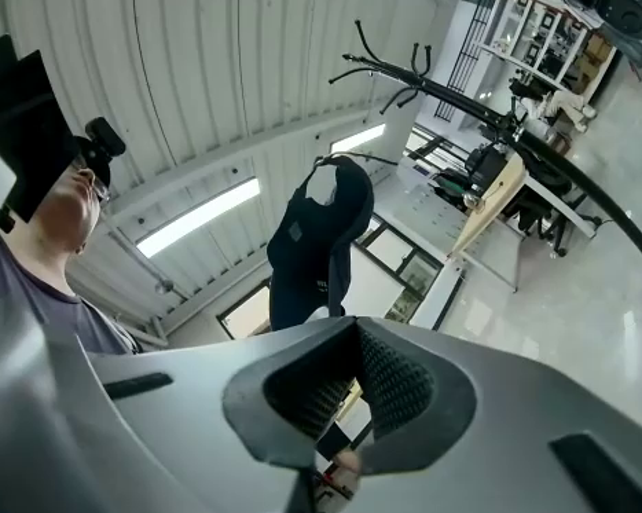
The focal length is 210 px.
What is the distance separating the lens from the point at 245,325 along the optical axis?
319.8 cm

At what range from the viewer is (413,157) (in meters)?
4.934

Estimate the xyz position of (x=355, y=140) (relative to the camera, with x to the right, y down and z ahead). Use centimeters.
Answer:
(41.9, -151.3, 243.0)

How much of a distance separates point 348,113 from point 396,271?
9.170 ft

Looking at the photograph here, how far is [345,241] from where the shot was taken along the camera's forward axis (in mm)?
247

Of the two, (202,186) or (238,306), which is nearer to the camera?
(202,186)

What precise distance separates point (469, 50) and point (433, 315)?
7.775 meters

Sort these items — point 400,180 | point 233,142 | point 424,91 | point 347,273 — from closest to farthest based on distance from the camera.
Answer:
point 347,273 → point 424,91 → point 233,142 → point 400,180

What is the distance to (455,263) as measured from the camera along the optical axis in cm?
331.2

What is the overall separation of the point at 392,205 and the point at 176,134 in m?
3.897

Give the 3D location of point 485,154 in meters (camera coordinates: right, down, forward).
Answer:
(1.871, -1.119, 1.719)

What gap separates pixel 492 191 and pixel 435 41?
3.281m

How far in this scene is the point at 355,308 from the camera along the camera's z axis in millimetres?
3375

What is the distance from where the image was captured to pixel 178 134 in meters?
1.356

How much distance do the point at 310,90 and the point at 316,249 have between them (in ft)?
7.567

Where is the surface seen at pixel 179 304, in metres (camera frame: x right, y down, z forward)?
(-2.045, 0.741, 2.839)

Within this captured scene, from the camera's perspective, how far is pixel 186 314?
9.328 ft

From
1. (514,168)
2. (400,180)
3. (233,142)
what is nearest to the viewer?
(514,168)

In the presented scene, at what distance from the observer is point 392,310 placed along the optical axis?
3.374 meters

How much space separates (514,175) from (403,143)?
356.4 centimetres

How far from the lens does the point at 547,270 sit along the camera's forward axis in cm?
116.5

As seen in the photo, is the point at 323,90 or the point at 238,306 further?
the point at 238,306

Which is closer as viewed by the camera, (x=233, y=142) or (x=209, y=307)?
(x=233, y=142)
